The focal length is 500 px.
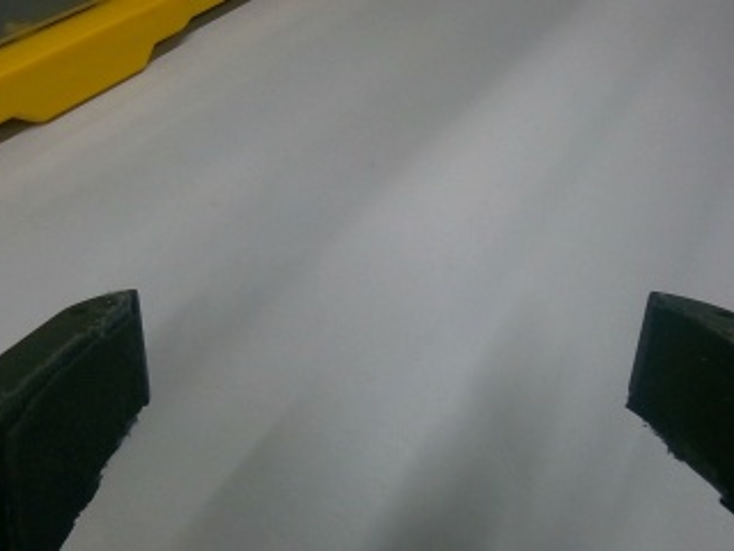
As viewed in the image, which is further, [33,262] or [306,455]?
[33,262]

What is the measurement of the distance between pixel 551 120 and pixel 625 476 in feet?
0.476

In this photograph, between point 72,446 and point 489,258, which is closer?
point 72,446

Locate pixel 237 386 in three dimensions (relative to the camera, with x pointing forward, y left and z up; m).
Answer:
(0.136, 0.036, -0.031)

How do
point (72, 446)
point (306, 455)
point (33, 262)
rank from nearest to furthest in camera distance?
point (72, 446), point (306, 455), point (33, 262)

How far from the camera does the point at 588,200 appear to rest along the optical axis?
0.189 meters

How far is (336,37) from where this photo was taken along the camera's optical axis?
0.238m

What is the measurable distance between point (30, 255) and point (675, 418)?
0.572ft

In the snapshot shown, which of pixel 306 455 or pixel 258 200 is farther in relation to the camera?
pixel 258 200

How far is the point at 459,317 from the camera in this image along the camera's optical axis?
15.6 centimetres

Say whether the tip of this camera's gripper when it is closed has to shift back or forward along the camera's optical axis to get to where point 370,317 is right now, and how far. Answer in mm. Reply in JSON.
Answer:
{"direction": "forward", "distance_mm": 39}

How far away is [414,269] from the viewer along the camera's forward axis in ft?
0.539

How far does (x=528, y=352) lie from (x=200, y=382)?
3.77 inches

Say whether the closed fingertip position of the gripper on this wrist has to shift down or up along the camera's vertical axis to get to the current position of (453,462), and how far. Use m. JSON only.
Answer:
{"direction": "down", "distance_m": 0.041}

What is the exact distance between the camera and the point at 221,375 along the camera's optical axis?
0.138 m

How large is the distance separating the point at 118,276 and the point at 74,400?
93 millimetres

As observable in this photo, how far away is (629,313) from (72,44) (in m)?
0.217

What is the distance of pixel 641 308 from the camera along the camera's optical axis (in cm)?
16.3

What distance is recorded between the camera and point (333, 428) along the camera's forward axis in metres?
0.132

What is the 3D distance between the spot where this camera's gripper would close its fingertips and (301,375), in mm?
41

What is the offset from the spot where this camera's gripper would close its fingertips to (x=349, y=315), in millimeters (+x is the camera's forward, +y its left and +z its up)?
(39, 10, -5)

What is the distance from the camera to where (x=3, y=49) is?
0.562 feet

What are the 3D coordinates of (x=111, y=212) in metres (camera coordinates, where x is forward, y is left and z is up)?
(0.167, 0.088, 0.022)

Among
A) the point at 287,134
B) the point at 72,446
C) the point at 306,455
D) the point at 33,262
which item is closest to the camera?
the point at 72,446

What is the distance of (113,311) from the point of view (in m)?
0.082

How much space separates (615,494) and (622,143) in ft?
0.470

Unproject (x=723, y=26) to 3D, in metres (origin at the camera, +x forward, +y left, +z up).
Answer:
(0.271, -0.189, 0.132)
